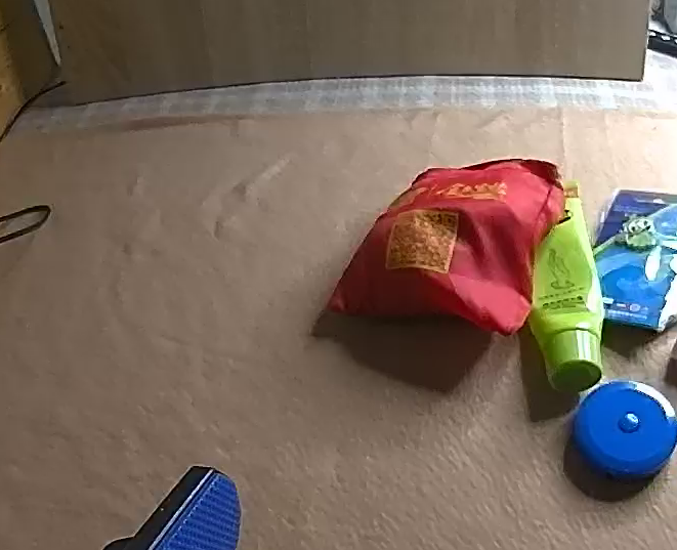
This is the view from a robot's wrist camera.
**Question:** How far from the camera would you say the point at (432, 96) is? A rough figure will do. Don't use digits.
**Answer:** Nineteen inches.

**Question:** What distance is the point at (599, 238) from the camera at? A rough figure will do. Don't use digits.
**Answer:** Fourteen inches.

**Question:** Depth to the point at (1, 459), please. A rough figure will do. Don't use digits.
**Answer:** Thirteen inches.

**Question:** Can you tell if the point at (434, 448) is closer to the camera than the point at (207, 365)? (yes/no)
**Answer:** Yes.

**Question:** Camera distance of the point at (111, 496)? A rough figure will do. Don't use digits.
**Answer:** Twelve inches.

**Question:** Work out how far the point at (342, 358) is from the camera's viewpoint. A rough figure will do. Don't use digits.
**Answer:** Thirteen inches.

